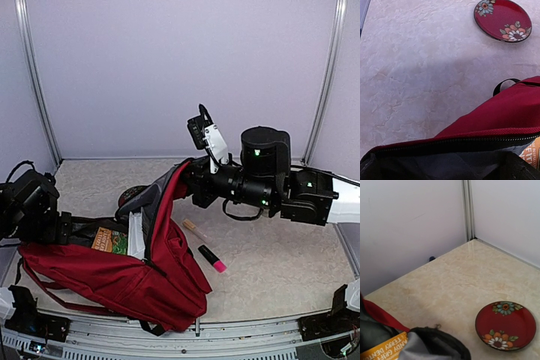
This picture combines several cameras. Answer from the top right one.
The depth at the small red flowered plate at (502, 18) is 13.9 inches.
The depth at pixel (400, 105) is 12.5 inches.
The depth at pixel (392, 91) is 12.8 inches.
The depth at pixel (522, 7) is 14.6 inches.
The depth at pixel (375, 6) is 16.0 inches.
The depth at pixel (440, 125) is 11.9 inches.
